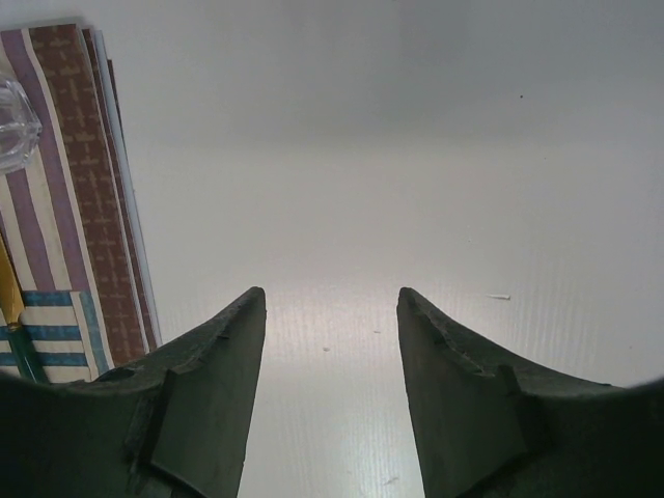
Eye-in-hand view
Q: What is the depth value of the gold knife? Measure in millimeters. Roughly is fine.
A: 282 mm
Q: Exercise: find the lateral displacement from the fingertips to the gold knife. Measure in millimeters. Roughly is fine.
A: left by 212 mm
